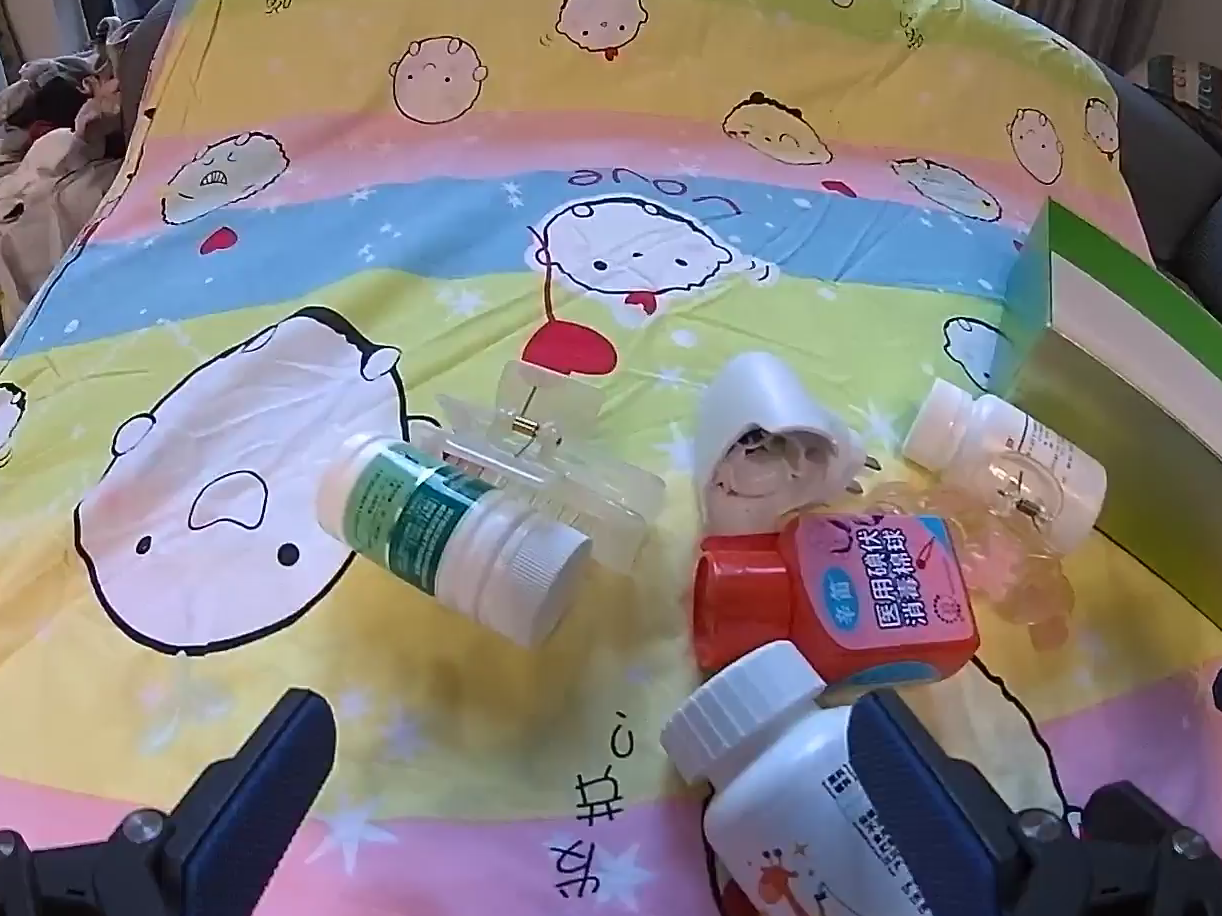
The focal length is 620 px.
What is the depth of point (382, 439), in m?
0.18
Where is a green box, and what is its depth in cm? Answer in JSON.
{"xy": [1104, 306], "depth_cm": 28.8}
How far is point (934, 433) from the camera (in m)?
0.21
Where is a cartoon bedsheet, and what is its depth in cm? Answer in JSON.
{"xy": [626, 152], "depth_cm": 37.6}
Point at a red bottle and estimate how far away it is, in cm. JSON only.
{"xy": [865, 590], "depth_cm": 15.9}
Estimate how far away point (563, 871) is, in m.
0.14
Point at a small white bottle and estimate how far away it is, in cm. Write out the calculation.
Position in the image: (437, 527)
Endpoints: (419, 588), (477, 479)
Size in pixels = √((477 − 419)² + (588 − 479)²) = 123 px
Real size ≈ 3.5 cm
Depth = focal length × real size ÷ size in pixels = 620 × 3.5 ÷ 123 = 17.6 cm
